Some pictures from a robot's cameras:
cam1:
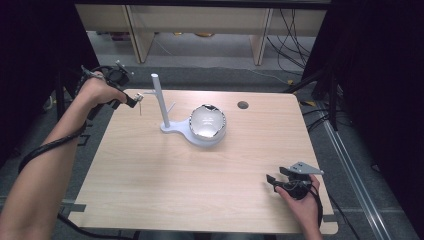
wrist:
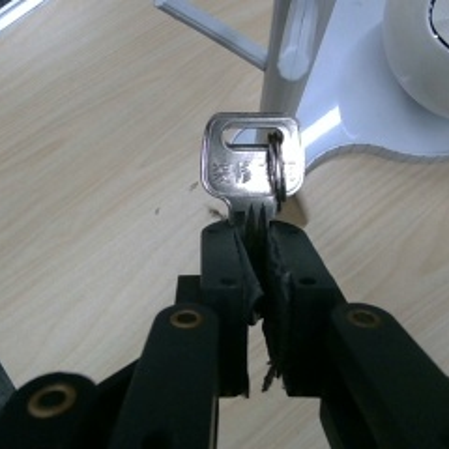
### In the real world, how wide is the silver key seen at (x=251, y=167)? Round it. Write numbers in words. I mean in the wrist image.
Three centimetres.

